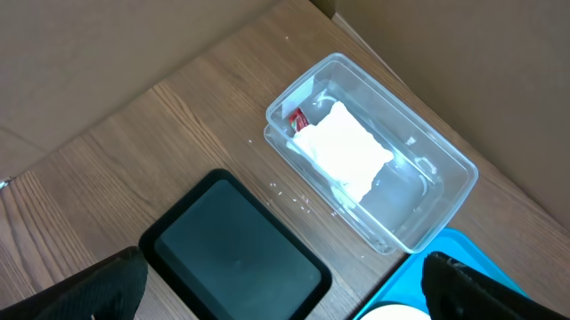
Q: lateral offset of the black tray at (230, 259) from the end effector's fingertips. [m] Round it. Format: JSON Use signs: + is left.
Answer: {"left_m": 0.09}
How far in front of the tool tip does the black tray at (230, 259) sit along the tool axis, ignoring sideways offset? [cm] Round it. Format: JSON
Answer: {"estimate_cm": 29}
